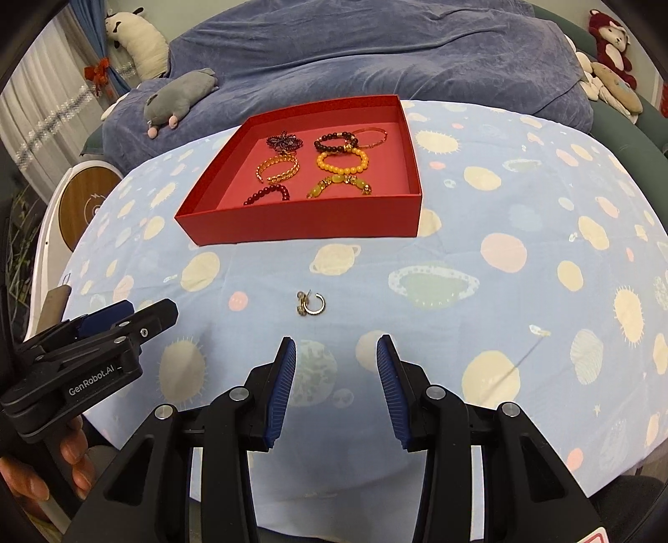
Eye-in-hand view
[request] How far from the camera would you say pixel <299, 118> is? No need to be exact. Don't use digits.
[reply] Three hundred forty-seven millimetres.
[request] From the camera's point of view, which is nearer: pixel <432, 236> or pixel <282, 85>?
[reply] Pixel <432, 236>.
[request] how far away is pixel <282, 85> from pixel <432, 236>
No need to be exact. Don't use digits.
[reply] Eight hundred eighty-five millimetres.
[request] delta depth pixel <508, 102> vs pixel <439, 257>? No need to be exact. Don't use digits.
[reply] Three hundred eighty-three millimetres.
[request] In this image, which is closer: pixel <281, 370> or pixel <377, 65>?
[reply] Pixel <281, 370>.
